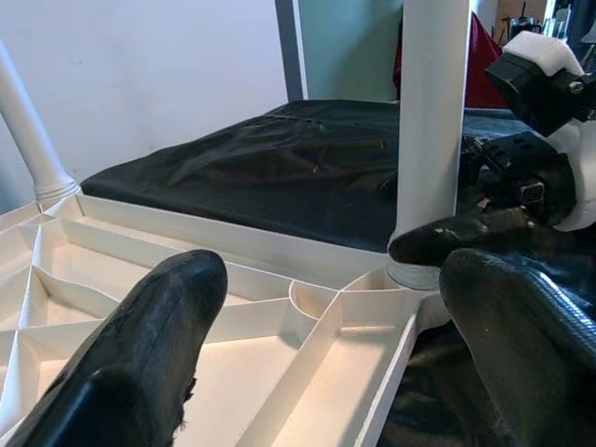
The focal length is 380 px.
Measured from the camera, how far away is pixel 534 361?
0.067 metres

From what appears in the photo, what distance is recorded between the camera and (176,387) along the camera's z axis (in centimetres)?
7.3

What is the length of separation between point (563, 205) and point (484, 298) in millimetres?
183

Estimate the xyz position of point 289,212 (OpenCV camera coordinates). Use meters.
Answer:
(-0.013, -0.011, 0.414)

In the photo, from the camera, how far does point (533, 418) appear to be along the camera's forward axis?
6.8cm

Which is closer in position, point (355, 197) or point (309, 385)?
point (309, 385)

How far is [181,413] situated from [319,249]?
0.695 ft

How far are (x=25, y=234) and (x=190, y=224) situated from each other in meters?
0.157

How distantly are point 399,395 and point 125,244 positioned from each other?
0.269 metres

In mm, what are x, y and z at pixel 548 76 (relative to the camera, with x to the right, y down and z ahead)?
(137, -81, 211)

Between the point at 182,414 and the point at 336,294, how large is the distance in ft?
0.530

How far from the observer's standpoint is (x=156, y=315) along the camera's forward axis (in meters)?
0.068

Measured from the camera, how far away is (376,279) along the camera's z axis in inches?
10.09

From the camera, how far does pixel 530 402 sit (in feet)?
0.225

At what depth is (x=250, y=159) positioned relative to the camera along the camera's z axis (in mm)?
560

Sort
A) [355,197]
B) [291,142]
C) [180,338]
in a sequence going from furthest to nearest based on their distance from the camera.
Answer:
1. [291,142]
2. [355,197]
3. [180,338]

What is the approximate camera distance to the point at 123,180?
0.554m

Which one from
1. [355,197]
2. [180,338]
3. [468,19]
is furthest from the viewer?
[355,197]

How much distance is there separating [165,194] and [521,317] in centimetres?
48.3

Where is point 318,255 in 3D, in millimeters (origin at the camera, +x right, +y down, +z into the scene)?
(13, 25, 289)

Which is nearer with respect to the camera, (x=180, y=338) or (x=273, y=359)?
(x=180, y=338)

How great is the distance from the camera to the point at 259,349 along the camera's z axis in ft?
0.740

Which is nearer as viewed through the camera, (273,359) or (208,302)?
(208,302)
